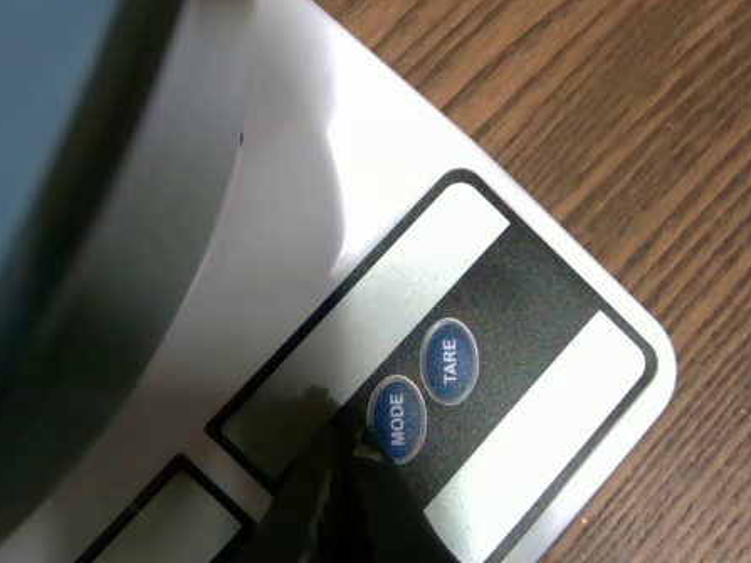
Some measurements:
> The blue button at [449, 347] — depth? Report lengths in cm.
10 cm.
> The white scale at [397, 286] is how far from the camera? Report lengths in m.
0.10 m.
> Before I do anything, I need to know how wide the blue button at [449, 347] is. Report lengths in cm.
1 cm.
